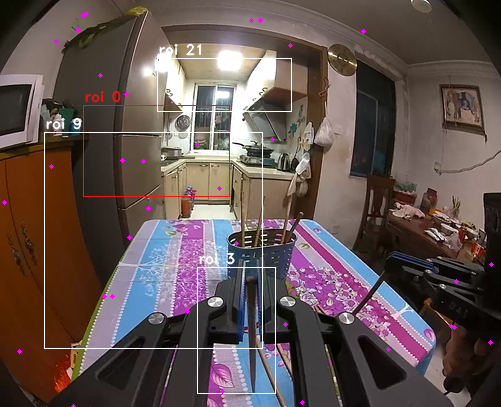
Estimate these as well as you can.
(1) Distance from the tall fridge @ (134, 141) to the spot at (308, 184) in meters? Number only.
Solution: 1.48
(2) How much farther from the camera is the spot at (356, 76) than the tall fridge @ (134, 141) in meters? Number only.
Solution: 0.63
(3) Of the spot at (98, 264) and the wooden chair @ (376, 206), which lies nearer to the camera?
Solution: spot at (98, 264)
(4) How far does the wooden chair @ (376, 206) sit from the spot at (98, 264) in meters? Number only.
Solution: 2.53
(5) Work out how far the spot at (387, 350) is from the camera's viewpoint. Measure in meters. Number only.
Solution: 0.04
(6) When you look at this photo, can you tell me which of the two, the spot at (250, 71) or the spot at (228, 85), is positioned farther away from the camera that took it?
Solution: spot at (228, 85)
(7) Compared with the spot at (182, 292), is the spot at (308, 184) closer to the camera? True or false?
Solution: false
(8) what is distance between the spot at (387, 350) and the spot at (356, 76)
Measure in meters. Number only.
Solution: 2.32
